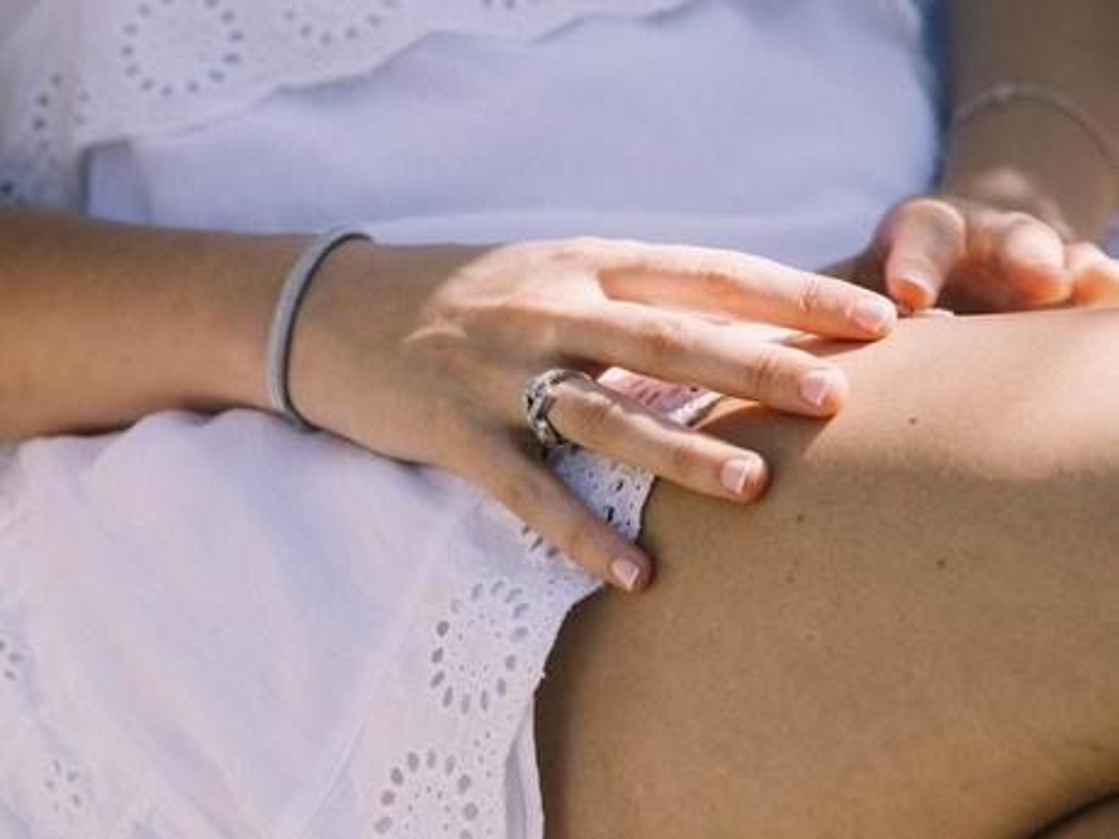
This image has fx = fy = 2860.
**Question:** Camera distance of the elastic bracelet near (288, 319)? A rough figure will do.
**Answer:** Somewhere near 862 mm.

